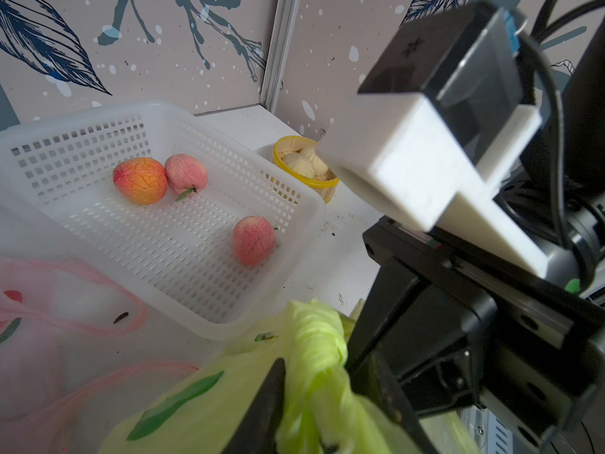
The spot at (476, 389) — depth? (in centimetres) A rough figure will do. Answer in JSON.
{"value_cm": 11}

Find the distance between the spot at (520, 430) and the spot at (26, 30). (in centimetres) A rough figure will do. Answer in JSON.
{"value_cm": 69}

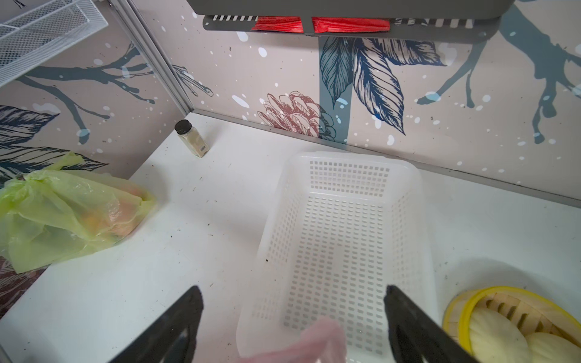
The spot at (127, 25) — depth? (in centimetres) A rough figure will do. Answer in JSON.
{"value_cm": 58}

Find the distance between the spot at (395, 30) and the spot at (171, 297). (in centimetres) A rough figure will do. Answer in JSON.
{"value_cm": 58}

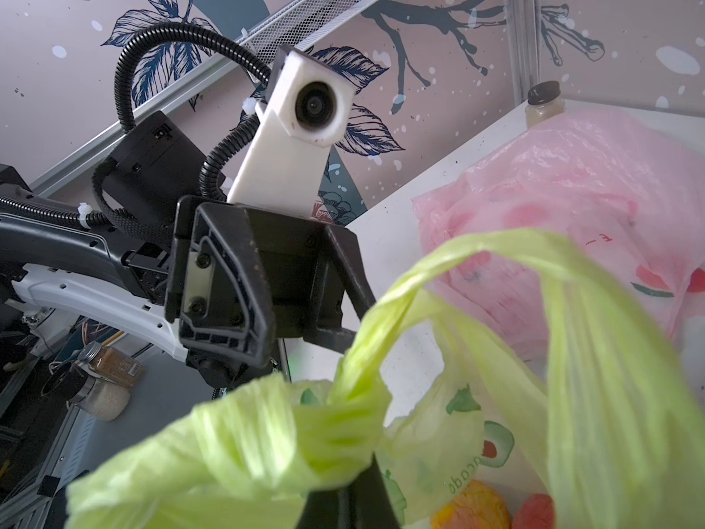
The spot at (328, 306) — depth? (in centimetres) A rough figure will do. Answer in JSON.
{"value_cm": 18}

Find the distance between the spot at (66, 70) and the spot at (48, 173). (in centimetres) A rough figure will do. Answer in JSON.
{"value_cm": 16}

